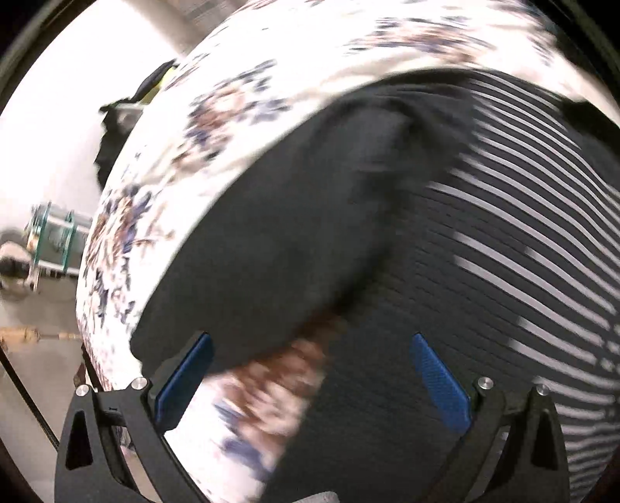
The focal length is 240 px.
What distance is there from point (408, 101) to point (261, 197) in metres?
0.17

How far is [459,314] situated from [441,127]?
0.15m

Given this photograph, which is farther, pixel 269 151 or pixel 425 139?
pixel 269 151

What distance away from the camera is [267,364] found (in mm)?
173

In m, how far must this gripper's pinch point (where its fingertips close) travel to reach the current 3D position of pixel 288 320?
0.04

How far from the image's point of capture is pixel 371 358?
14.7 centimetres

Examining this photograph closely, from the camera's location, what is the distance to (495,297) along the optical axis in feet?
0.41

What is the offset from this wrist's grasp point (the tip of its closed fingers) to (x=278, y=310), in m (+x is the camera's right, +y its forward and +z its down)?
(-0.024, 0.041, 0.001)

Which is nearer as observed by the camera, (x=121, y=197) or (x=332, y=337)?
(x=332, y=337)

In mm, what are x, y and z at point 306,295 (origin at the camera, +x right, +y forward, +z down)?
(-3, 165, 24)

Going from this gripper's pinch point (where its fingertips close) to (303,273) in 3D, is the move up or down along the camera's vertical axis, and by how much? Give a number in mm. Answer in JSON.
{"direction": "up", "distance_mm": 26}

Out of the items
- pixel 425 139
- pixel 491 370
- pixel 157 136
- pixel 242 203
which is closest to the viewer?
pixel 491 370

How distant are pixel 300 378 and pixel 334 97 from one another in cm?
27.4

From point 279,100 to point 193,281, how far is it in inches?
9.06

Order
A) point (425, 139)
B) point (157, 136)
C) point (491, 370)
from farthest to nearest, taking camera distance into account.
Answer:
point (157, 136) → point (425, 139) → point (491, 370)

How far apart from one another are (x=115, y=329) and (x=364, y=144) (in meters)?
0.42

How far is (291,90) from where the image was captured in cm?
23.5

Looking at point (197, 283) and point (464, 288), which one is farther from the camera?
point (197, 283)

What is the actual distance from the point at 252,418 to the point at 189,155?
32.3 centimetres

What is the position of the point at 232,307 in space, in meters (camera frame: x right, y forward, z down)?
(-0.066, 0.188, 0.038)

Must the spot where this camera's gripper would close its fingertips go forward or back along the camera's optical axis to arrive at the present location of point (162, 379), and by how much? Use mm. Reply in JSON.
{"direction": "back", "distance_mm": 62}

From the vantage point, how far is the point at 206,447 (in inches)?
6.84

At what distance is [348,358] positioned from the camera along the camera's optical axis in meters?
0.15

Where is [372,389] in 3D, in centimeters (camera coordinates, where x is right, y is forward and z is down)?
(4.2, 14.1, 8.7)

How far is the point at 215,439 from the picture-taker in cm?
17.3

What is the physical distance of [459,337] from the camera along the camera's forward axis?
0.424 ft

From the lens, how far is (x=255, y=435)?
162 mm
